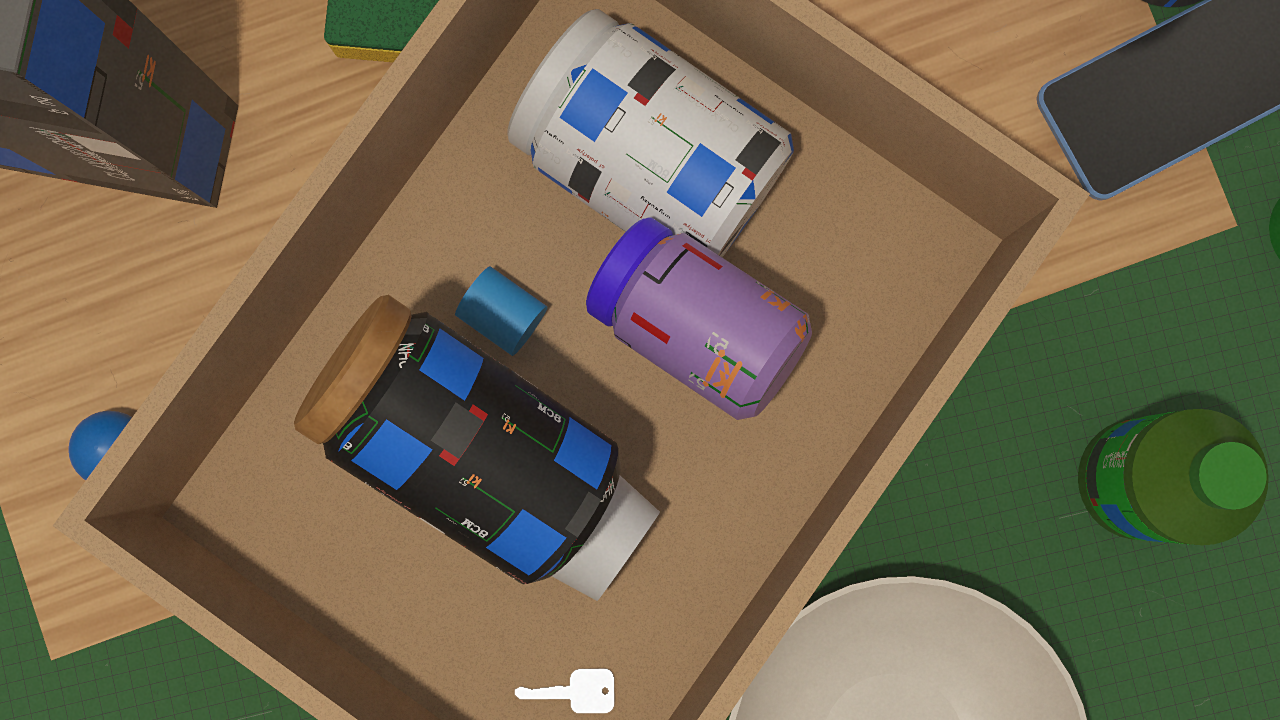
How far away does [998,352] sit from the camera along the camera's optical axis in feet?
2.785

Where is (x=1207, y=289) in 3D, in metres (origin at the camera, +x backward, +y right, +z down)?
(-0.851, 0.305, -0.038)

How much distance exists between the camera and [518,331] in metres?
0.816

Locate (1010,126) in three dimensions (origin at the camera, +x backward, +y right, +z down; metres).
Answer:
(-0.859, 0.201, -0.126)

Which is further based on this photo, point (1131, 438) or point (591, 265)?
point (591, 265)

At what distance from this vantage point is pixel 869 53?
74.0cm

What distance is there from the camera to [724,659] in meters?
0.771

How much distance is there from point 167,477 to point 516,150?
0.819ft

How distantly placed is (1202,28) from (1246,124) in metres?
0.057

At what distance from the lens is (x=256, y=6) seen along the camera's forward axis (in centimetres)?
86.6

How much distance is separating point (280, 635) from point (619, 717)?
18.3cm

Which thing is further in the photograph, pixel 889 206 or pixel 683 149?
pixel 889 206

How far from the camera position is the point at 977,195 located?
2.652 feet

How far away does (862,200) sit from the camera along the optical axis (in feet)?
2.798

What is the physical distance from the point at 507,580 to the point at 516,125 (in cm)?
23.8

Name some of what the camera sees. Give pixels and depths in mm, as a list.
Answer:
- cylinder [500,310]: 816 mm
- bottle [1174,478]: 730 mm

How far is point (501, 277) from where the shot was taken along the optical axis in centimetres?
82.6
